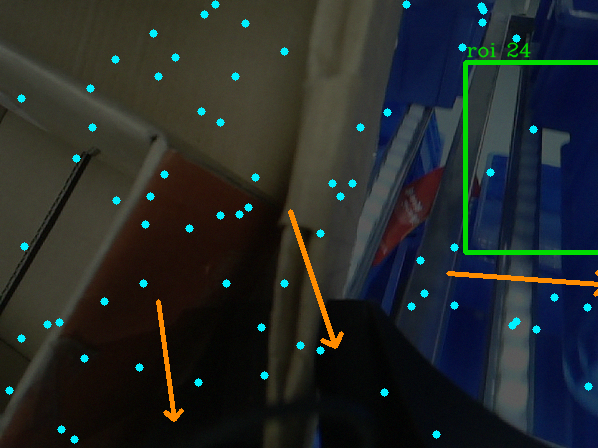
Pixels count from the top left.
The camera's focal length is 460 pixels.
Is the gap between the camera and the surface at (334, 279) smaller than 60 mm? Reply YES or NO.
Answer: NO.
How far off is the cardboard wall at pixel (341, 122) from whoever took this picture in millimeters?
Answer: 86 mm or so.
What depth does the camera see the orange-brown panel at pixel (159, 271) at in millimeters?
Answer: The depth is 105 mm.
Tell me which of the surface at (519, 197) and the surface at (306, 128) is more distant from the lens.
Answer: The surface at (519, 197) sits farther back.
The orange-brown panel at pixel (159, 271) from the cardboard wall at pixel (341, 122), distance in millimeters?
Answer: It comes to 53 mm.
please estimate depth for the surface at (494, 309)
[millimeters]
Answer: Close to 445 mm.
